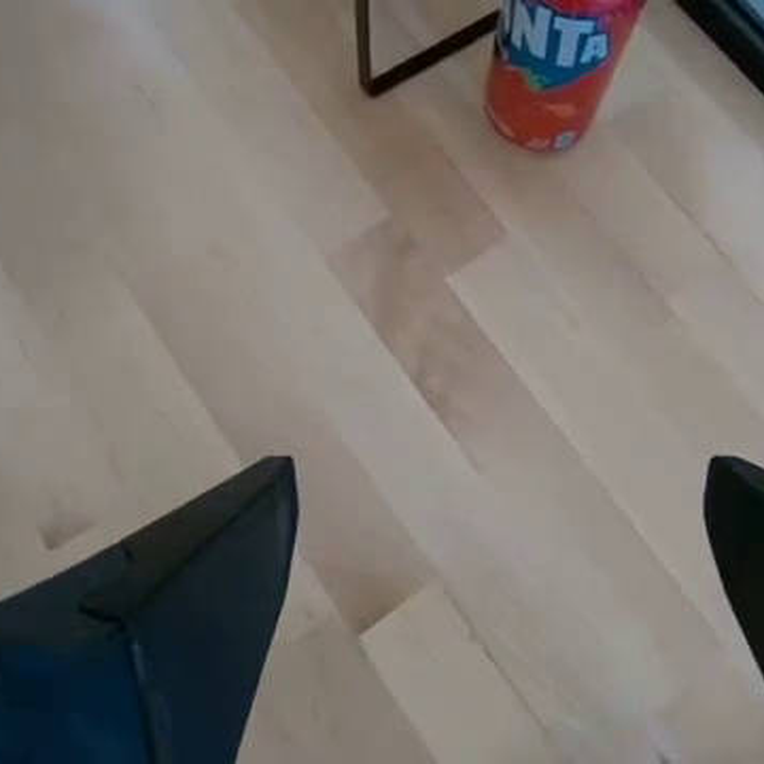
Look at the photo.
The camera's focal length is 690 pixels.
Tell me how much farther the gripper must advance to line up with the orange soda can. (Unit: millimetres) No need to be exact.
253 millimeters
what in-plane offset gets the end effector aligned with the orange soda can in the wrist cam view
(Unit: millimetres) No need to be exact.
right by 44 millimeters, up by 92 millimeters
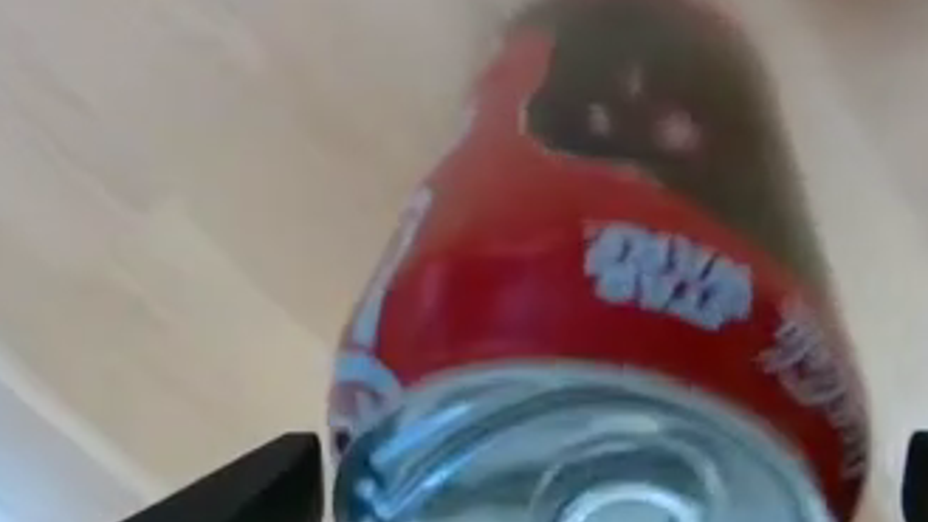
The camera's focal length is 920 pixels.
what in-plane offset gets the end effector aligned with the round aluminium-topped can in the wrist cam view
(Unit: millimetres) No need to be exact.
left by 1 millimeter, up by 12 millimeters
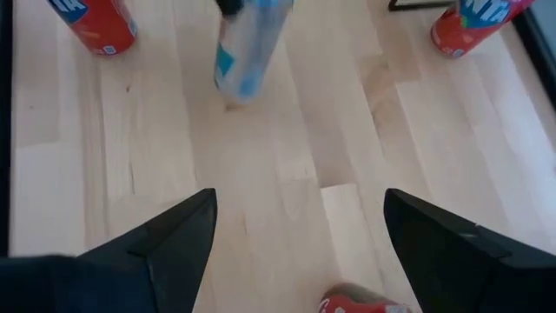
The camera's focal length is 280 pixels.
what in-plane offset gets the end effector aligned with the can at x=99, y=20 in the wrist cam view
(Unit: millimetres) No need to be exact.
left by 195 millimeters, up by 86 millimeters
